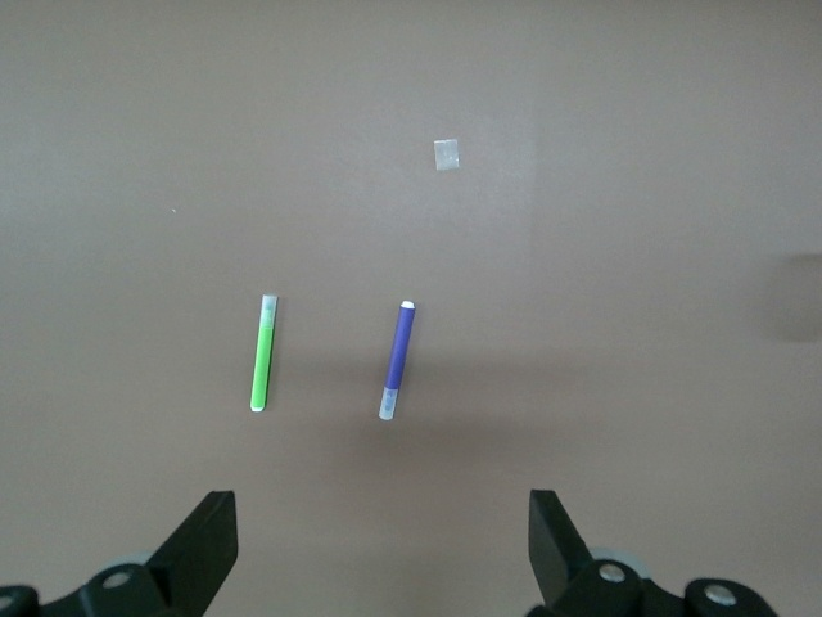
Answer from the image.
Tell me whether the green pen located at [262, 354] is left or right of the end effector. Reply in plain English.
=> The side of the gripper that the green pen located at [262, 354] is on is the left.
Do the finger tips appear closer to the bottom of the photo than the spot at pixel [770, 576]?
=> No.
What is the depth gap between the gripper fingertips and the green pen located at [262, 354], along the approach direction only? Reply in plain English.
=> The remaining forward travel before the fingers are even with the green pen located at [262, 354] is 0.39 m.
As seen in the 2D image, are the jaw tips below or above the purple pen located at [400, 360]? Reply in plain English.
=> In the 2D image, the jaw tips are below the purple pen located at [400, 360].
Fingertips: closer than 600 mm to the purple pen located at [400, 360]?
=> yes
